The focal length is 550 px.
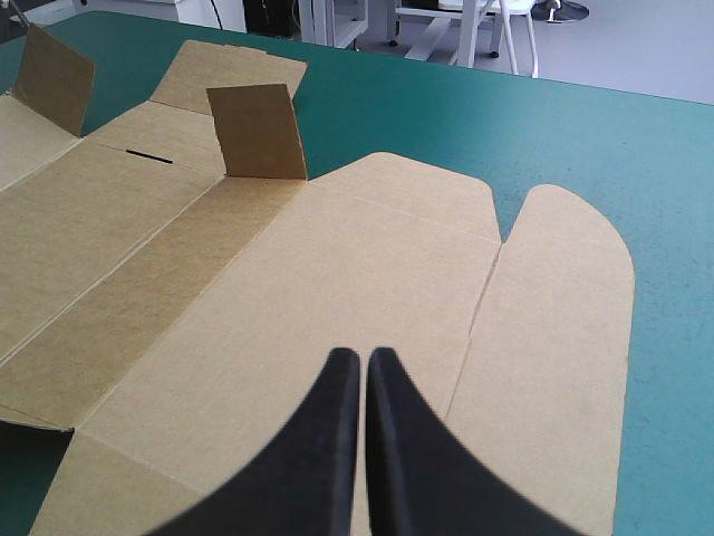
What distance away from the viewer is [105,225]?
1.544 ft

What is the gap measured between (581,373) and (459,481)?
1.039 ft

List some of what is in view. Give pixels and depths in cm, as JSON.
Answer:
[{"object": "lid panel", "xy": [336, 280], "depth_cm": 41.8}]

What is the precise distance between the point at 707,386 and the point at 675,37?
119.95 inches

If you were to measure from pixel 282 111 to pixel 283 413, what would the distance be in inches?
10.51

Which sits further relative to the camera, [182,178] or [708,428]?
[182,178]

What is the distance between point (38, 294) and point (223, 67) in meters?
0.368

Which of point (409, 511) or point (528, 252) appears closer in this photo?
point (409, 511)

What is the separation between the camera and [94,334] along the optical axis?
14.78 inches

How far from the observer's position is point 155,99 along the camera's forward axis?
26.13 inches

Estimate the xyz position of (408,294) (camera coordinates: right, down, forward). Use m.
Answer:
(0.039, 0.038, 0.408)

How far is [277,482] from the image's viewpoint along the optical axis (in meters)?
0.070

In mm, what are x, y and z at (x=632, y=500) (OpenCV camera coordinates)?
(145, 136, 292)

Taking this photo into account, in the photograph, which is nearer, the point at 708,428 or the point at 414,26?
the point at 708,428

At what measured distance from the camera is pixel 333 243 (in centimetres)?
45.3

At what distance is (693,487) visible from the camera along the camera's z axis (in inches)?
11.74

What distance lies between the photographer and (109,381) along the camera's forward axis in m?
0.346

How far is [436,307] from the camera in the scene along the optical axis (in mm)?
398
